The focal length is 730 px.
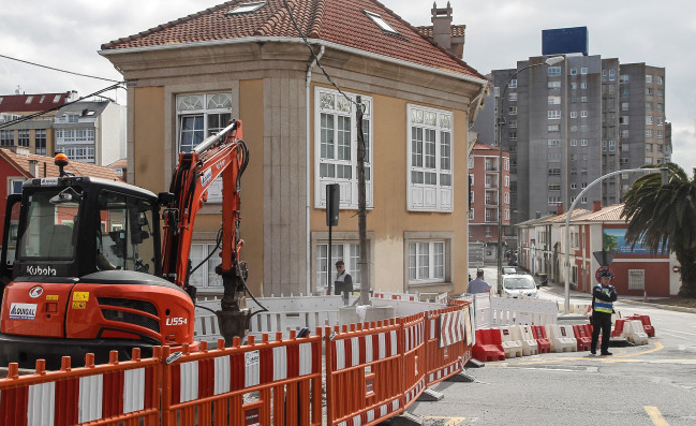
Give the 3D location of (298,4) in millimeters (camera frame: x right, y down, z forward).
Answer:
(-1347, -5674, 19988)

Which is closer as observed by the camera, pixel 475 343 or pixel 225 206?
pixel 225 206

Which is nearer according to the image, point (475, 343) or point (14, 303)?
point (14, 303)

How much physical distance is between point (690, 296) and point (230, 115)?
35.1m

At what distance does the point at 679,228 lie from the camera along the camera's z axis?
136 ft

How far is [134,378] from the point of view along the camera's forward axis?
472 centimetres

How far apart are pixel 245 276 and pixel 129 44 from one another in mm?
9402

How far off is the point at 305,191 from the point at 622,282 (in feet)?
146

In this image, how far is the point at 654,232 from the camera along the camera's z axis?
42.2 metres

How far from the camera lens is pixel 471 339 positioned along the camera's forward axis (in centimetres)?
1251

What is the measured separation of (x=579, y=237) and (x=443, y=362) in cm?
5301

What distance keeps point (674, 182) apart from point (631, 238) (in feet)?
14.0

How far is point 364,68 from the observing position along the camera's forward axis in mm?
18520

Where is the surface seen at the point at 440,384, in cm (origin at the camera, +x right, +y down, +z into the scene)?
(139, 260, 1101)

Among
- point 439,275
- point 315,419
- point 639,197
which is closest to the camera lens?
point 315,419

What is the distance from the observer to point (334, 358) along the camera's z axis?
6.67m

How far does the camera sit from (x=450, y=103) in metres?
21.1

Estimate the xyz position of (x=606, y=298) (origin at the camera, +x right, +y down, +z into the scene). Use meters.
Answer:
(5.17, 1.72, 14.62)

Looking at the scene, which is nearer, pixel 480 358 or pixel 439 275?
pixel 480 358

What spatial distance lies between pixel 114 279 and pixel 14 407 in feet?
10.6

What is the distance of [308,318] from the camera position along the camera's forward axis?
52.1 feet

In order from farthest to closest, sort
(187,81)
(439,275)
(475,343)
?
(439,275) → (187,81) → (475,343)

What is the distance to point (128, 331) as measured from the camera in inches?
277
